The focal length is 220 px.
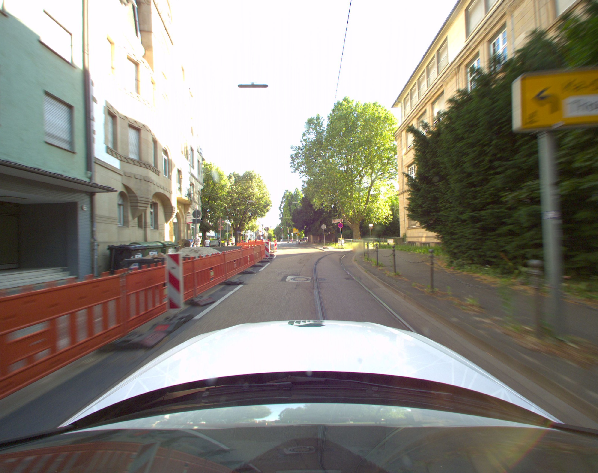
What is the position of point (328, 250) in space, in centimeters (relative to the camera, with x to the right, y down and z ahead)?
(284, 164, 2488)

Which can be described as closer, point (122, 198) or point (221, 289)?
point (221, 289)

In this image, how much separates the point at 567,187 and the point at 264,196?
160 ft

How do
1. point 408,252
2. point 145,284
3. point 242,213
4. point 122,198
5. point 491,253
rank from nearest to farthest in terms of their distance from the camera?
point 145,284 < point 491,253 < point 122,198 < point 408,252 < point 242,213

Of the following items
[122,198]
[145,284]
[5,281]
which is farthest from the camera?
[122,198]

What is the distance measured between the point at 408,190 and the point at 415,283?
504 centimetres

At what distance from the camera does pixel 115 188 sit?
11.2m

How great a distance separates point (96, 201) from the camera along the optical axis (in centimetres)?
987

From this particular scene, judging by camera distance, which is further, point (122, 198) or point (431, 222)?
point (122, 198)

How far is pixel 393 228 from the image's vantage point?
134 ft

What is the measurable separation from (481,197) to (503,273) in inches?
89.4

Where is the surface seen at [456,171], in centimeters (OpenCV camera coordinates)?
(467, -191, 682)

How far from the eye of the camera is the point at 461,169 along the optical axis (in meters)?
6.65

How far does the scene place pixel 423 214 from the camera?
9751mm

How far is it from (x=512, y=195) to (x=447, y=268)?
3971 mm

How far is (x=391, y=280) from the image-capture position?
279 inches

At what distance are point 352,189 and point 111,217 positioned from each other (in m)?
27.4

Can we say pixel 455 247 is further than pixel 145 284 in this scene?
Yes

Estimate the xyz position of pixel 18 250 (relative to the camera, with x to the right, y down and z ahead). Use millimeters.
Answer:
(-11325, 617, 8911)

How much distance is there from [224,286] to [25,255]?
8758 mm

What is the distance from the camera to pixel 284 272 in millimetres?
9835

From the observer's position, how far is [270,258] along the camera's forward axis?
16.2 m

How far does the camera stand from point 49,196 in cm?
798
